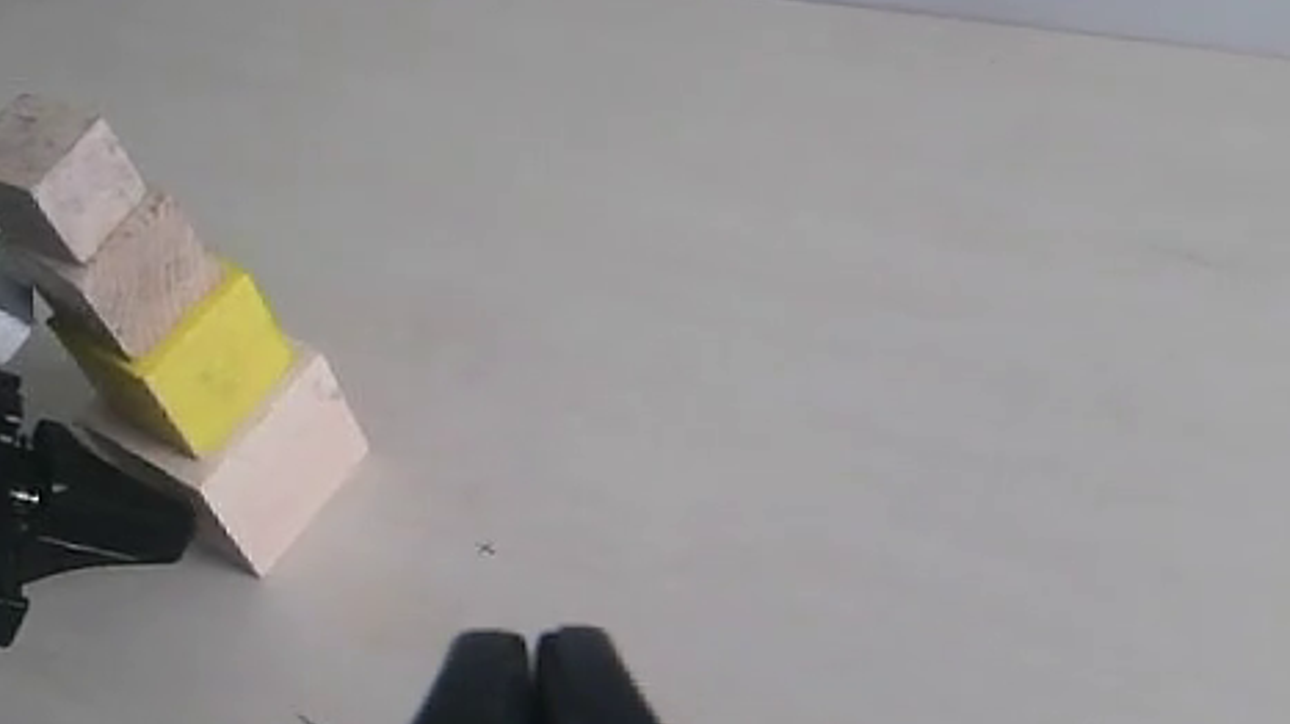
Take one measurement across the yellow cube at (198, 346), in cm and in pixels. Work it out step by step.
Actual size ≈ 7.6 cm
Edge pixels: (106, 399), (267, 307)
Size in pixels = √((267 - 106)² + (399 - 307)²) = 185 px
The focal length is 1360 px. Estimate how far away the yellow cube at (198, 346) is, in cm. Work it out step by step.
Depth = focal length · actual size / size in pixels = 1360 · 7.6 / 185 = 55.9 cm
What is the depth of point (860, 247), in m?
0.67
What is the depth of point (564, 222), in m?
0.72
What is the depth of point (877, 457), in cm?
60.1
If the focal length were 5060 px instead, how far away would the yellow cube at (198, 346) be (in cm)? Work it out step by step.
Depth = focal length · actual size / size in pixels = 5060 · 7.6 / 185 = 207.9 cm
